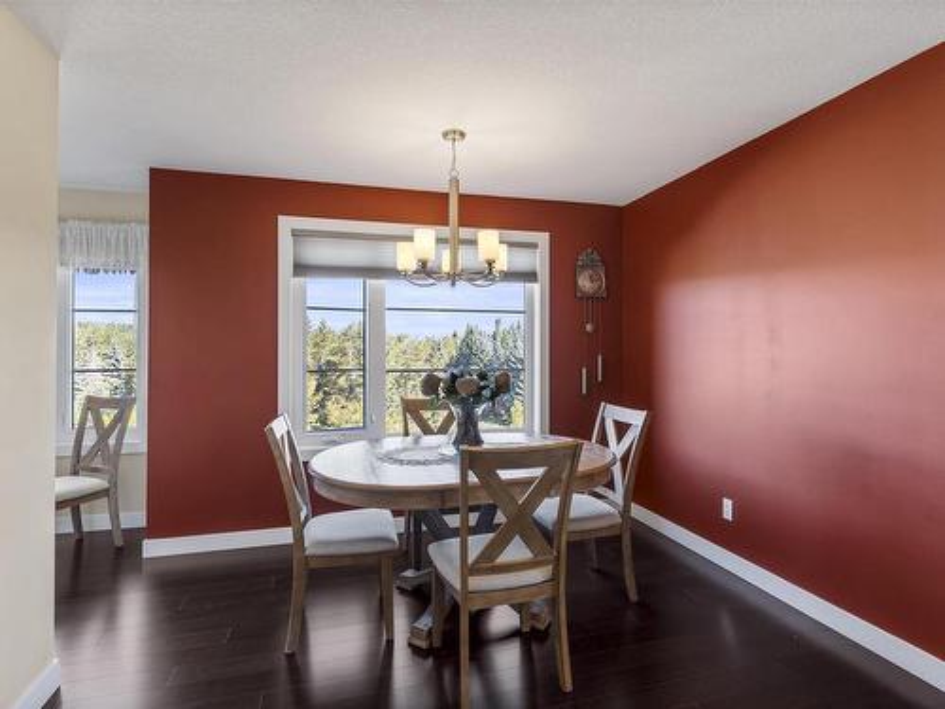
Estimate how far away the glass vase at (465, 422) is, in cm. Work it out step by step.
Edges: (462, 397), (468, 445)
Actual span: about 24.2 cm
Apparent span = sqrt((468 - 462)^2 + (445 - 397)^2) = 48 px
Focal length: about 560 px
Depth = focal length * actual span / apparent span = 560 * 24.2 / 48 = 282.3 cm
